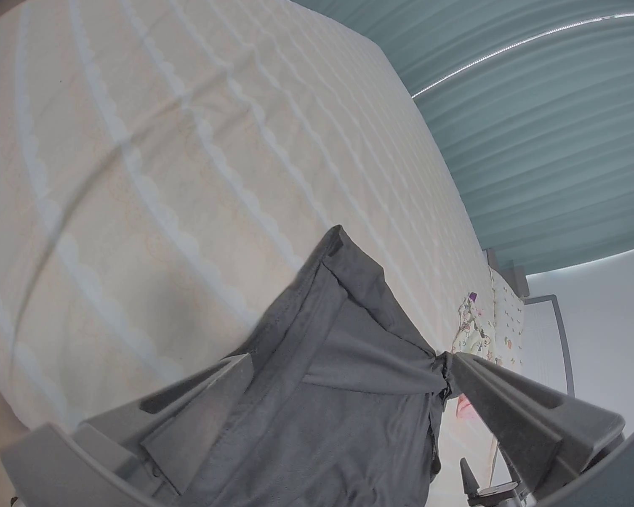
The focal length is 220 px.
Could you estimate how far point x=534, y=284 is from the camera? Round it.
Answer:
1.23 m.
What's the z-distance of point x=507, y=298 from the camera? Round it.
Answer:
1.04 m.
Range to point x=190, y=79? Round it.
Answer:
0.19 m.
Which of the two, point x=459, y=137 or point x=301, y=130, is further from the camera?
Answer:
Point x=459, y=137.
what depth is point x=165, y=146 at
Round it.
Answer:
0.16 m.
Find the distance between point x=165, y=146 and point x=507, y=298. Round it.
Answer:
1.63 m.
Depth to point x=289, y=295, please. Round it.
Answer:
0.21 m.
